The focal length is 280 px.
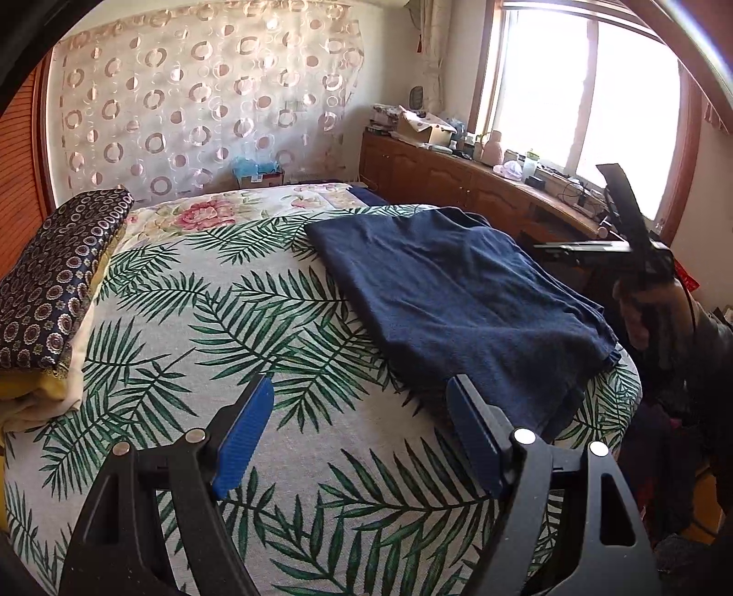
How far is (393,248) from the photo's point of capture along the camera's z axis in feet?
1.111

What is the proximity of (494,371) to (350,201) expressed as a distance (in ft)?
3.981

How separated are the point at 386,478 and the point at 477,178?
152.7 cm

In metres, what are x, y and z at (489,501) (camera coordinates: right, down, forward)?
(0.075, 0.112, 0.123)

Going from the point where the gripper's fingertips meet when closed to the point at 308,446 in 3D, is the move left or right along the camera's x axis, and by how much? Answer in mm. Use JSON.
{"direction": "left", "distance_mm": 29}

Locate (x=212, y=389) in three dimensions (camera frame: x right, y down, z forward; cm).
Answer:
(-9.7, 5.3, 16.3)

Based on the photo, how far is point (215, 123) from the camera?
1.412 metres

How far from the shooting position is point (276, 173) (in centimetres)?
168.8

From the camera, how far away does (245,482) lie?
0.397ft

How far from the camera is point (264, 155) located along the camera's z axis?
1.736 meters

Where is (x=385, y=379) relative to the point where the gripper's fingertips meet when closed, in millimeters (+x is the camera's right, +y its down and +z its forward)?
(18, 14, 60)

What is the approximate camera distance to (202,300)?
22.9cm

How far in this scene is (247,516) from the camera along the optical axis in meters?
0.106

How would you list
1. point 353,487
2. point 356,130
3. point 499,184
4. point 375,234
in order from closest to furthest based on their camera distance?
point 353,487 < point 375,234 < point 499,184 < point 356,130

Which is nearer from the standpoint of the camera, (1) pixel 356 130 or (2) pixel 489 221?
(2) pixel 489 221

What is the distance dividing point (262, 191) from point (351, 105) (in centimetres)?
117.5

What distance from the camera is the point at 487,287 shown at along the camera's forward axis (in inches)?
11.07

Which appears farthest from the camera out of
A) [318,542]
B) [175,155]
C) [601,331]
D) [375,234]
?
[175,155]

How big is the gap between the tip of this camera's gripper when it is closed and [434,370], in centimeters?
7.4

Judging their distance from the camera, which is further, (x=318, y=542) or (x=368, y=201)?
(x=368, y=201)

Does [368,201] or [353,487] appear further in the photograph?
[368,201]

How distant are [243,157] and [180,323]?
1940 mm

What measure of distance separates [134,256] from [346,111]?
2.087 m

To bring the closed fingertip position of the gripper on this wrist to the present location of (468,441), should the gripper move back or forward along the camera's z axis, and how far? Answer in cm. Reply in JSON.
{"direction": "back", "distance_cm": 4.7}

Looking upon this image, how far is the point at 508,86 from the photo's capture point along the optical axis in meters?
1.266

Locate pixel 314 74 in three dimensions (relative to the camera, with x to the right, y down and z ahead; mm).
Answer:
(-319, -1661, 1477)

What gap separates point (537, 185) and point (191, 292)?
5.478ft
